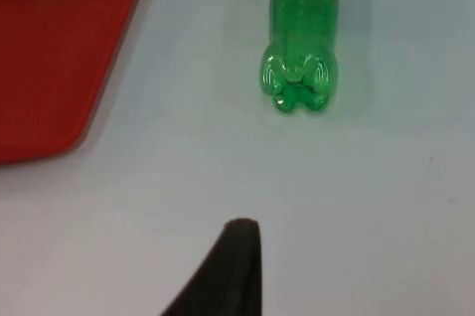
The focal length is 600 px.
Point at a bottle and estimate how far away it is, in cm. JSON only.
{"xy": [299, 67], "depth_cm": 45.5}
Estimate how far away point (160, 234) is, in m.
0.427
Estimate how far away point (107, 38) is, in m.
0.556
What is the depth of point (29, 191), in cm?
45.7
